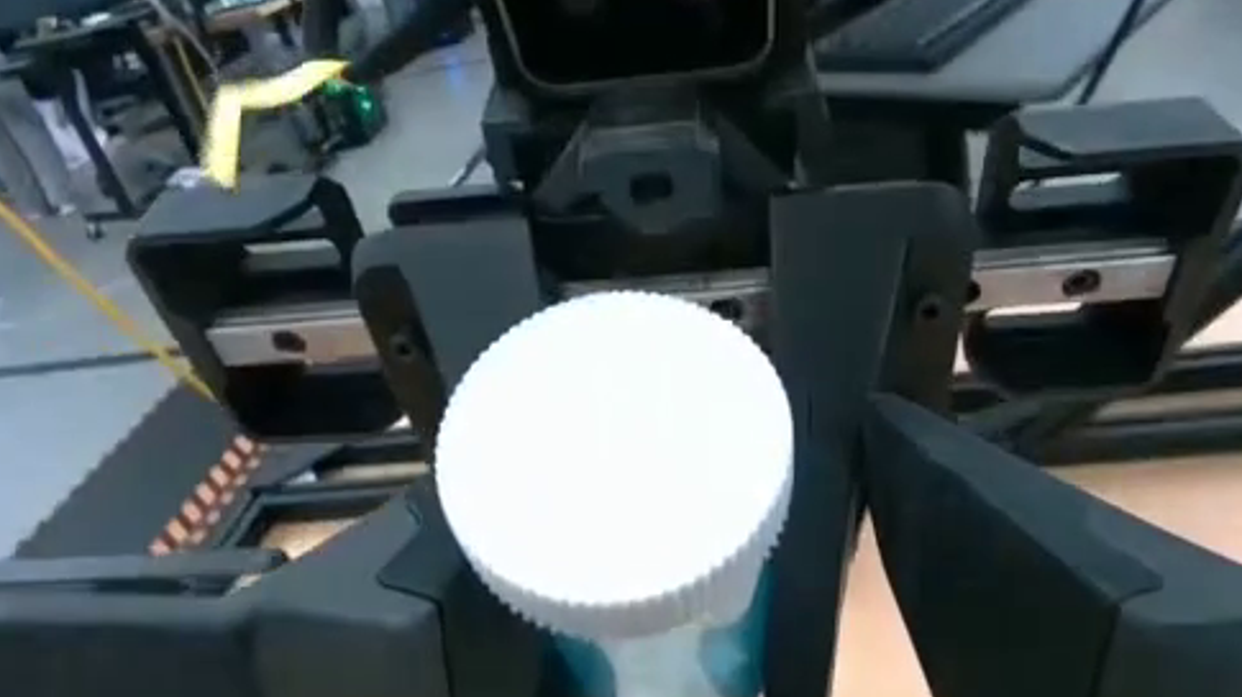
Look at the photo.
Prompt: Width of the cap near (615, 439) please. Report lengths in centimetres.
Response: About 2.6 centimetres.

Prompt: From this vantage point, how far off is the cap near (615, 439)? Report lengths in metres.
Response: About 0.061 metres.

